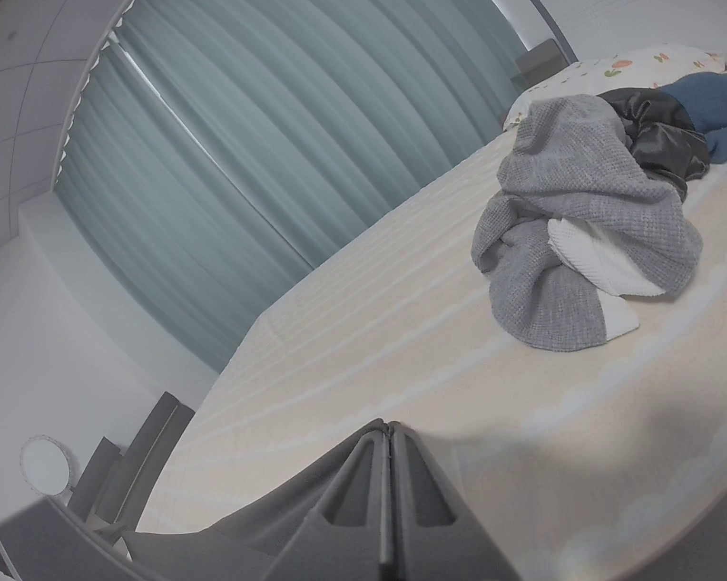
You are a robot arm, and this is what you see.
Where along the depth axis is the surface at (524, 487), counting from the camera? Roughly 0.10 m
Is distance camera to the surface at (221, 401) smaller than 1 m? Yes
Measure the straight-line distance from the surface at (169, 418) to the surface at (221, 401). Roughly 1.65 m
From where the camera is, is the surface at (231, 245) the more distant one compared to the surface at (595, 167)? Yes
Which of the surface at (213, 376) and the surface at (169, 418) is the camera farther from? The surface at (213, 376)
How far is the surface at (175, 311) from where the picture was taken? Roughly 1.85 m
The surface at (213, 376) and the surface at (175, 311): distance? Roughly 0.73 m
